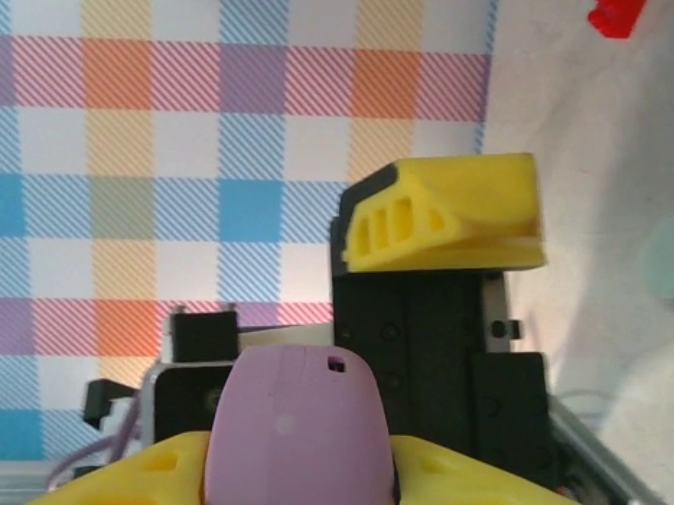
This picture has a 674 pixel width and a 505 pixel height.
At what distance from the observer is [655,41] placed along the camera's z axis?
42.7 centimetres

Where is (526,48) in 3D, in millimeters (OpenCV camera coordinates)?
(201, -218, 622)

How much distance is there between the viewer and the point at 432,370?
0.612 ft

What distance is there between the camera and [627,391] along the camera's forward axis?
45.1 centimetres

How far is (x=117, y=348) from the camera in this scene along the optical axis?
0.79m

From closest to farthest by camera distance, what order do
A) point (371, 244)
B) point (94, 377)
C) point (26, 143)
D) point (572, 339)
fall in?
point (371, 244), point (572, 339), point (26, 143), point (94, 377)

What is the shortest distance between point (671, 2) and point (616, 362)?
10.50 inches

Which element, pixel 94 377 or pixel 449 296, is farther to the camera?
pixel 94 377

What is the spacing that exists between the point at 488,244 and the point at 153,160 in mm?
679

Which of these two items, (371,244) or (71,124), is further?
(71,124)

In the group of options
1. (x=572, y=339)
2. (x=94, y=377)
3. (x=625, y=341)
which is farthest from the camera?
(x=94, y=377)

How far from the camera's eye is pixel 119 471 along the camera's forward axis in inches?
2.98

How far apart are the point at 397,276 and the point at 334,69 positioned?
0.60 meters

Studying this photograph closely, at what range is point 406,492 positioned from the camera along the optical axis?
3.03 inches

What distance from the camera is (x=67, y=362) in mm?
790

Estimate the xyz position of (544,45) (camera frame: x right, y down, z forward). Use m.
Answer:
(0.207, -0.207, 0.584)

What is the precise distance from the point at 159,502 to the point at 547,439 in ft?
0.48

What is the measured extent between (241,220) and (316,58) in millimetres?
236

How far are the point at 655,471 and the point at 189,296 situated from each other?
579 millimetres

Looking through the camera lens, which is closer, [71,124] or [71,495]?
[71,495]

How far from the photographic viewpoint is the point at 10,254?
74.3 centimetres

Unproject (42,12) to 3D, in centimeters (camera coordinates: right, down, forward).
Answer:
(-36.9, -30.2, 67.9)

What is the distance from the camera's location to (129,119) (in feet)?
2.37
